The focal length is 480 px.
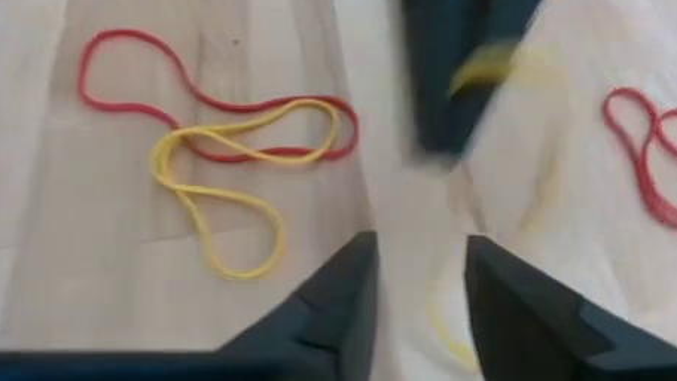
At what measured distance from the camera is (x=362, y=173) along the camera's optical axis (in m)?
0.21

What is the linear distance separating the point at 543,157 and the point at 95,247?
0.19 m

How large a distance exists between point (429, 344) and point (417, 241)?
0.132ft

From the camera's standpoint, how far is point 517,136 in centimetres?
21.9

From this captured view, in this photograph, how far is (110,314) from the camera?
18.5 cm

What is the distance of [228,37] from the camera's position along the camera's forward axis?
0.25 metres

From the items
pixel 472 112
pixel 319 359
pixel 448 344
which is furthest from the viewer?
pixel 448 344

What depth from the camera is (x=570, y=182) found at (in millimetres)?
207

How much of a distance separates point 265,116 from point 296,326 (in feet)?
0.56

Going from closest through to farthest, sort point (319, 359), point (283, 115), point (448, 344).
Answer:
1. point (319, 359)
2. point (448, 344)
3. point (283, 115)

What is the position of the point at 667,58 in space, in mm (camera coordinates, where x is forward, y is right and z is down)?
(241, 177, -71)

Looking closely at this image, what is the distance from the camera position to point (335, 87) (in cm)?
23.3

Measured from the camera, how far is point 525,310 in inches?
2.78

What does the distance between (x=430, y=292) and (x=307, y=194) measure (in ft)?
0.21

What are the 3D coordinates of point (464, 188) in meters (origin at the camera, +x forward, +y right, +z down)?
(0.207, 0.055, -0.001)

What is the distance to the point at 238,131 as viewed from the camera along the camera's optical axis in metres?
0.22

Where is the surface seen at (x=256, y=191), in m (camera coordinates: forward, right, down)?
(0.208, -0.034, 0.000)

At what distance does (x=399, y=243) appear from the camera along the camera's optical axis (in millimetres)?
196

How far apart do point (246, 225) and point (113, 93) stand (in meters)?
0.10

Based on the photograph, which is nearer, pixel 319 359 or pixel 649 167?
pixel 319 359

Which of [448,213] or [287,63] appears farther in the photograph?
[287,63]

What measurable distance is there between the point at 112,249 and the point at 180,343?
0.157ft

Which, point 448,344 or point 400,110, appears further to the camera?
point 400,110
